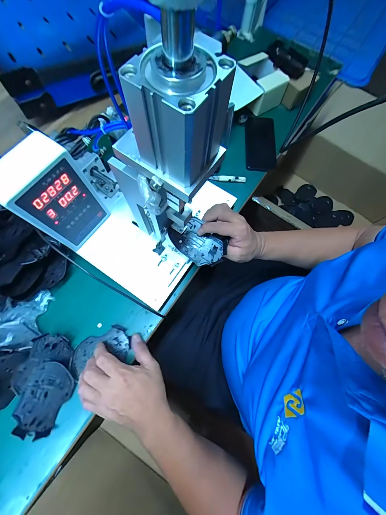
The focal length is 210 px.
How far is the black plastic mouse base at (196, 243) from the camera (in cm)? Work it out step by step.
Opposite edges: (172, 224), (219, 261)
Actual size ≈ 11.2 cm
Size in pixels = √((219 - 172)² + (261 - 224)²) = 60 px
Distance = focal length · actual size / size in pixels = 210 · 11.2 / 60 = 39.2 cm
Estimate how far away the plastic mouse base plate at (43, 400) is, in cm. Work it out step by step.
Opposite edges: (61, 364), (19, 437)
Actual size ≈ 14.4 cm
Size in pixels = √((61 - 19)² + (437 - 364)²) = 84 px
Distance = focal length · actual size / size in pixels = 210 · 14.4 / 84 = 36.0 cm
